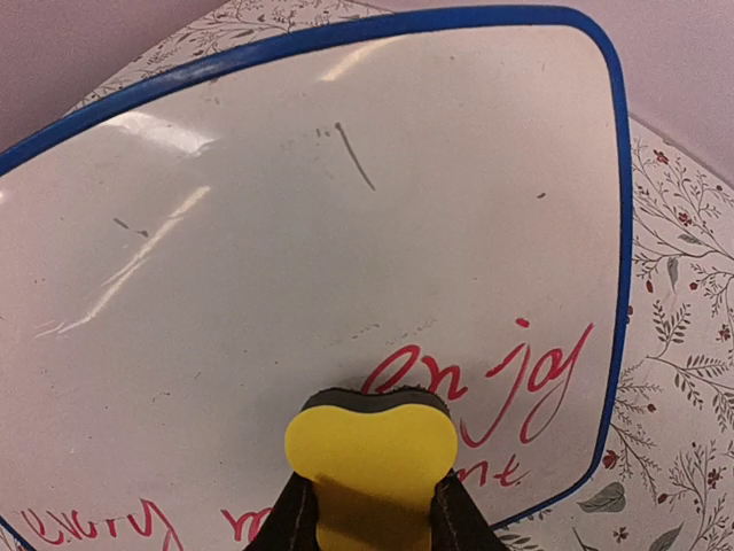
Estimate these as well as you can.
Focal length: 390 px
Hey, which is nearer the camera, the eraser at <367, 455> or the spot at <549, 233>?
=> eraser at <367, 455>
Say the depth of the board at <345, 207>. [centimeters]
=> 9.5
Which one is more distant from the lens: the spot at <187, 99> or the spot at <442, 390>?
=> spot at <442, 390>
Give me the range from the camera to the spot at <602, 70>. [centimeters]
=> 9.4
